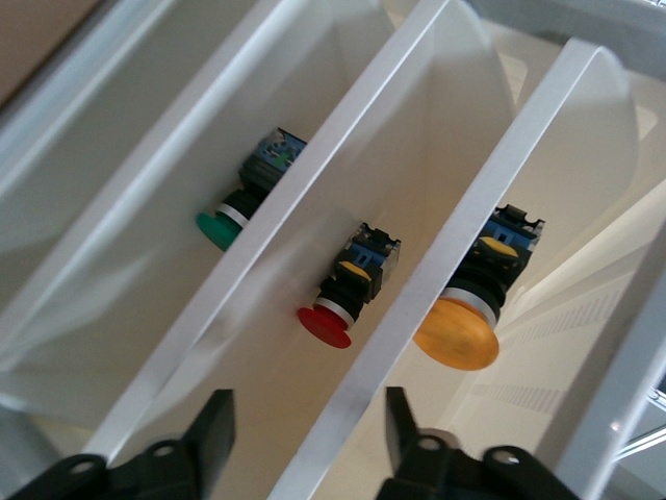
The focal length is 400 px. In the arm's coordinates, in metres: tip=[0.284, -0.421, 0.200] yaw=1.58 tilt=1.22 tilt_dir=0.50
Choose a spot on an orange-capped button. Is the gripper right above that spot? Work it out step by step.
Orange-capped button: at (458, 331)
Where the gripper would land: (132, 259)
Gap right in the image ~ 0.054 m
Gap up in the image ~ 0.023 m, after correcting for the viewing angle (in raw pixels, the point is below the landing spot)
Image right, in the arm's axes = (cos(yaw), sin(yaw)) = (cos(1.58), sin(1.58)) = (-0.009, 1.000)
Image up, in the arm's axes = (-sin(yaw), cos(yaw)) = (-1.000, -0.009)
Move = gap right * image right + gap up * image up = 0.054 * (-0.009, 1.000) + 0.023 * (-1.000, -0.009) = (-0.023, 0.054) m
Goal = tip + move = (0.284, -0.421) + (-0.023, 0.054) = (0.261, -0.367) m
Length of the move = sqrt((-0.023)**2 + 0.054**2) = 0.059 m
Lined up (within 0.02 m)? 0.059 >= 0.02, so no
